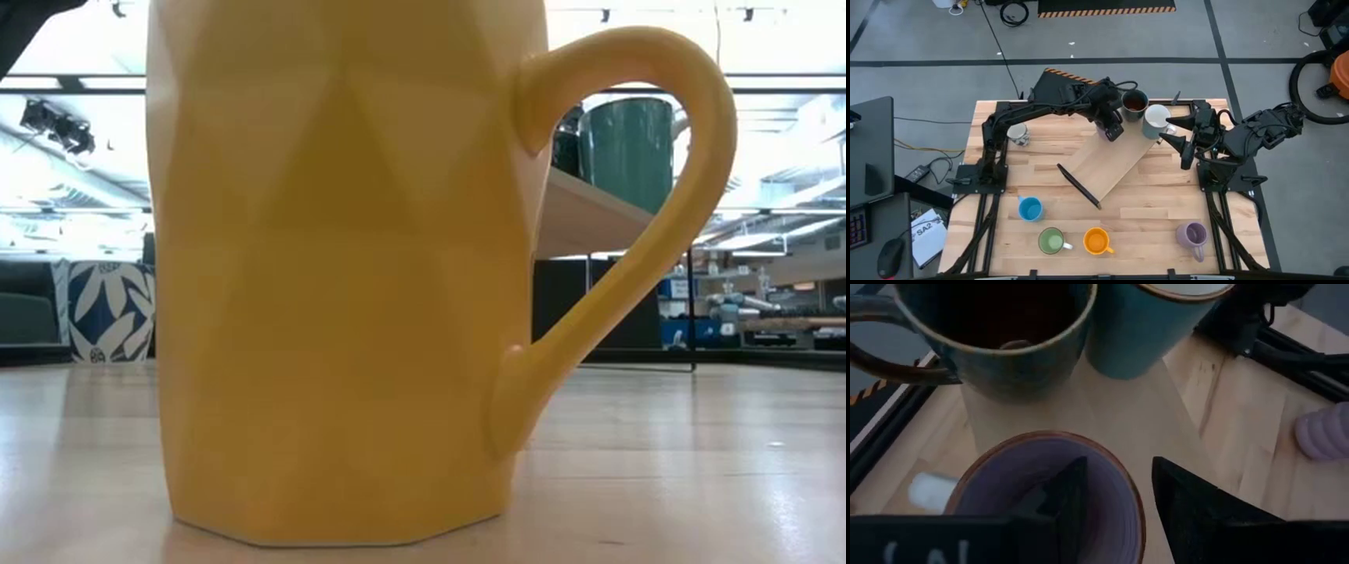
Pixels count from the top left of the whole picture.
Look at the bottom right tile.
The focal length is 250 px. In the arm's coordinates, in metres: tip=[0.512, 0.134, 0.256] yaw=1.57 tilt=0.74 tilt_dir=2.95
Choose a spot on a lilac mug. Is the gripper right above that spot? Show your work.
Lilac mug: pixel (1023, 464)
Spot straight below the gripper: (1120, 473)
Error right in the image ≈ -0.045 m
Error up in the image ≈ 0.004 m
Image right, in the arm's axes = (cos(yaw), sin(yaw)) = (cos(1.57), sin(1.57)) = (0.001, 1.000)
Image up, in the arm's axes = (-sin(yaw), cos(yaw)) = (-1.000, 0.001)
Move = error right * image right + error up * image up = -0.045 * (0.001, 1.000) + 0.004 * (-1.000, 0.001) = (-0.004, -0.045) m
Target = tip + move = (0.512, 0.134) + (-0.004, -0.045) = (0.508, 0.089) m
Length of the move = sqrt((-0.004)^2 + (-0.045)^2) = 0.045 m
Lined up (within 0.02 m)? 0.045 >= 0.02, so no
